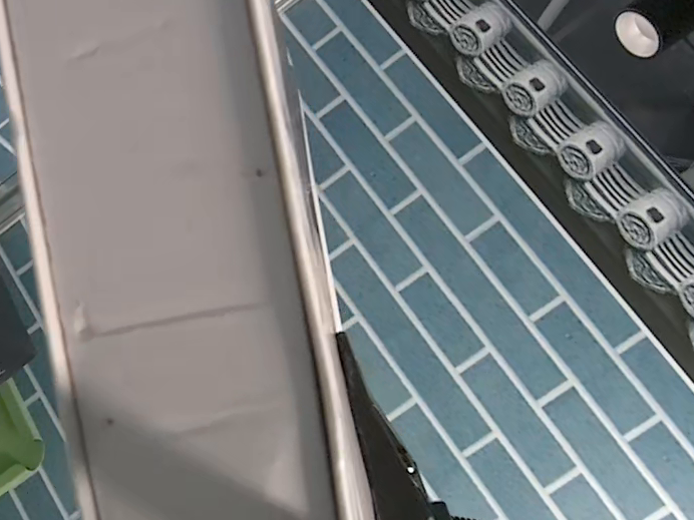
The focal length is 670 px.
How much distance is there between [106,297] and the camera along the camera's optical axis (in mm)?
97

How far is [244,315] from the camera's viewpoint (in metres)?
0.101

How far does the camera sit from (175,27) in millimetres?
98

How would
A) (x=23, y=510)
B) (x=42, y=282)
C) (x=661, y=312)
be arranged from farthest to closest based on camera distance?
(x=661, y=312), (x=23, y=510), (x=42, y=282)

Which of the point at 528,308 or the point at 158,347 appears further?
the point at 528,308

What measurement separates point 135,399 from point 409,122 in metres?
0.694

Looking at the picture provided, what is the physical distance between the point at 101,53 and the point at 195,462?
2.36 inches

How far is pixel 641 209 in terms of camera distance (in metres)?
0.770

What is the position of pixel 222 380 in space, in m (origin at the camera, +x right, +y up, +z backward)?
(-0.019, -0.017, -0.100)

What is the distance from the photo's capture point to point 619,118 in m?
0.785

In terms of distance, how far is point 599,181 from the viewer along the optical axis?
772mm

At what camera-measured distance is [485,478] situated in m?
0.719

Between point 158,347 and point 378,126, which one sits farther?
point 378,126

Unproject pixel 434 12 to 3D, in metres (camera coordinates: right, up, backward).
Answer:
(0.080, 0.247, -0.793)

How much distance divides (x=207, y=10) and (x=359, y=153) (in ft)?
2.186

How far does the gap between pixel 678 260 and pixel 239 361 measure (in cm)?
73.0

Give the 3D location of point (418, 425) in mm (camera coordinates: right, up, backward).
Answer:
(59, -154, -721)

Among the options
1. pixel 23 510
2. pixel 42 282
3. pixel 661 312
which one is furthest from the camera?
pixel 661 312

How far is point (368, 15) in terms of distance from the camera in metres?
0.788

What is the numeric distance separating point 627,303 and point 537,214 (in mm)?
108

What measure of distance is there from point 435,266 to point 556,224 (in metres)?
0.118

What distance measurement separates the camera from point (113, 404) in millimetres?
97
